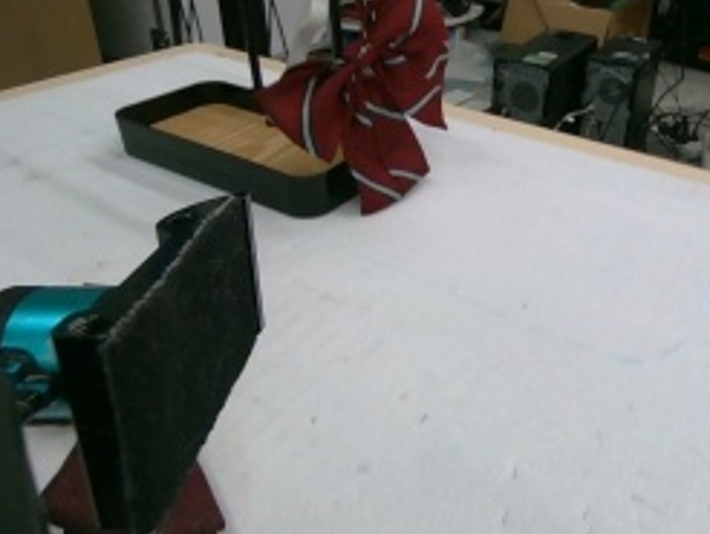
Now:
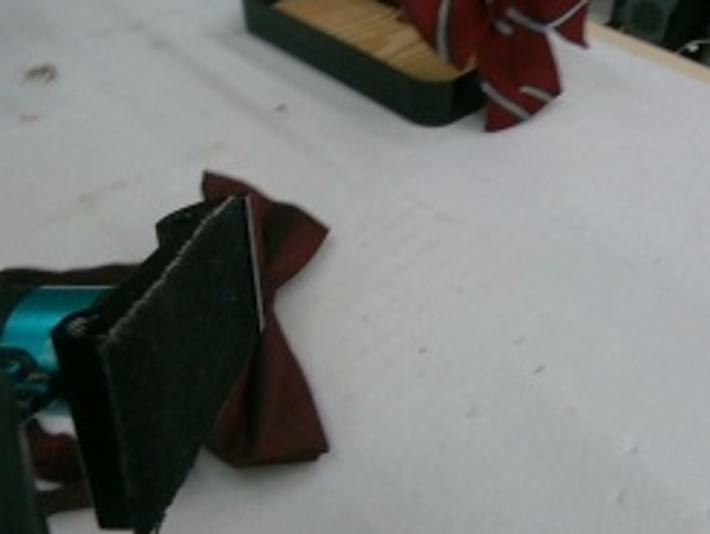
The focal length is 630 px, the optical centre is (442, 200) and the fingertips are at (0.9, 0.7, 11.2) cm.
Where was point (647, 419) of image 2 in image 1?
[524, 444]
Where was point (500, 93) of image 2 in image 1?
[371, 179]
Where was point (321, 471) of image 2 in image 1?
out of view
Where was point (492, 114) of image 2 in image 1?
[366, 198]
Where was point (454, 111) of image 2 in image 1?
[330, 200]
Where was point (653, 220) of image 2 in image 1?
[520, 271]
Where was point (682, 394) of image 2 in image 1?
[554, 416]
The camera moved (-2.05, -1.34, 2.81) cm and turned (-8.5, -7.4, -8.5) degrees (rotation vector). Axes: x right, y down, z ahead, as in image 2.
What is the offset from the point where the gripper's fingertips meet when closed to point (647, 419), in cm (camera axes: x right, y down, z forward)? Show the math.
In image 1: (524, 444)
Lens distortion: small
With the camera's turn undone = (524, 444) rotated by (8.5, 7.4, 8.5) degrees = (573, 361)
Parallax in x = 573 − 647 = -74 px
Pixels from centre = 573 − 442 = 131 px
Depth = (focal length × move right − pixels from centre × move ahead) / parallax = (630 × (-2.05) − 131 × 2.81) / (-74) = (-1291.5 − 368.11) / (-74) = -1659.61 / (-74) = 22.4 cm
Right of the camera ≈ 7.4 cm
Down from the camera ≈ 7.9 cm
From the fingertips = (right, down, depth) − fingertips = (7.4, 7.9, 22.4) − (0.9, 0.7, 11.2) = (6.5, 7.2, 11.2) cm
Between the fingers? no
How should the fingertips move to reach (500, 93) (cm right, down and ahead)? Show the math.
In image 1: (371, 179)
Lens distortion: small
With the camera's turn undone = (371, 179) rotated by (8.5, 7.4, 8.5) degrees = (463, 80)
Parallax in x = 463 − 500 = -37 px
Pixels from centre = 463 − 442 = 21 px
Depth = (focal length × move right − pixels from centre × move ahead) / parallax = (630 × (-2.05) − 21 × 2.81) / (-37) = (-1291.5 − 59.01) / (-37) = -1350.51 / (-37) = 36.5 cm
Right of the camera = (x − centre x) × depth / focal length = (500 − 442) × 36.5 / 630 = 3.4 cm
Down from the camera = (y − centre y) × depth / focal length = (93 − 200) × 36.5 / 630 = -6.2 cm
From the fingertips = (right, down, depth) − fingertips = (3.4, -6.2, 36.5) − (0.9, 0.7, 11.2) = (2.5, -6.9, 25.3) cm
Between the fingers? no
